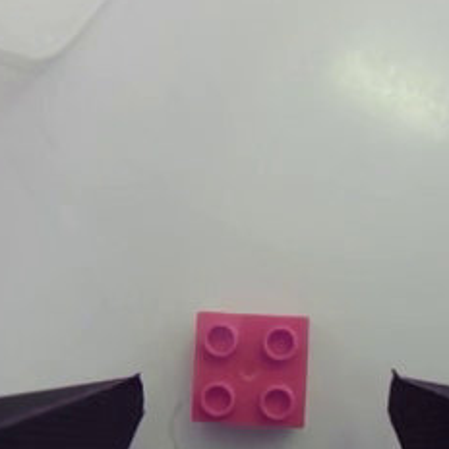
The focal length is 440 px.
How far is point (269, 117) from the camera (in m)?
0.150
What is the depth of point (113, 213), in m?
0.146
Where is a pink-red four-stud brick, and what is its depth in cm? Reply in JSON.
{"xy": [252, 368], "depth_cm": 11.9}
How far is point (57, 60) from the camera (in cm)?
15.9
